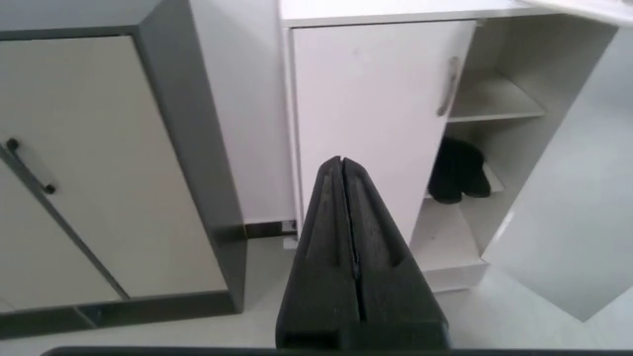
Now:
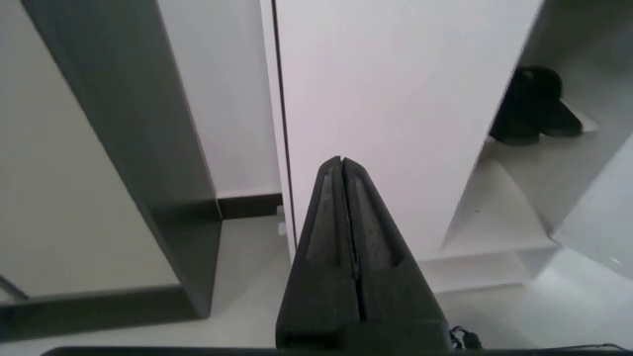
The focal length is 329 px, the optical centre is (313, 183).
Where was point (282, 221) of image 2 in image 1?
[289, 238]
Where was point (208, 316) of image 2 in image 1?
[242, 312]
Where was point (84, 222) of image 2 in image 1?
[178, 253]
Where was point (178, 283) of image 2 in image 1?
[226, 288]
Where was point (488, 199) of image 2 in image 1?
[442, 228]
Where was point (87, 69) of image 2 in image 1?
[196, 177]
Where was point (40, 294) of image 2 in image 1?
[137, 295]
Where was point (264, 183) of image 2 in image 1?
[278, 213]
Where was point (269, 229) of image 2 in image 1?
[279, 246]
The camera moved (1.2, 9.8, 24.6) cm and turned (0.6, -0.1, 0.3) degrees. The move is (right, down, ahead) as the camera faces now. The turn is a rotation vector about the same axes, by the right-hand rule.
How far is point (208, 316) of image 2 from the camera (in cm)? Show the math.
Match in image 1: (242, 312)
Lens distortion: small
Without the rotation = (242, 312) rotated by (-0.6, 0.1, -0.3) degrees = (243, 316)
Shift in x = 243 - 208 = 35 px
Pixels from centre = 243 - 313 = -70 px
Depth = (focal length * move right - pixels from centre * move ahead) / shift = (329 * 1.2 - (-70) * 24.6) / 35 = (394.8 - (-1722)) / 35 = 2116.8 / 35 = 60.5 cm
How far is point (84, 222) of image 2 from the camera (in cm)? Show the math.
Match in image 1: (178, 253)
Lens distortion: small
Without the rotation = (178, 253) rotated by (-0.6, 0.1, -0.3) degrees = (179, 257)
Shift in x = 179 - 84 = 95 px
Pixels from centre = 179 - 313 = -134 px
Depth = (focal length * move right - pixels from centre * move ahead) / shift = (329 * 1.2 - (-134) * 24.6) / 95 = (394.8 - (-3296.4)) / 95 = 3691.2 / 95 = 38.9 cm
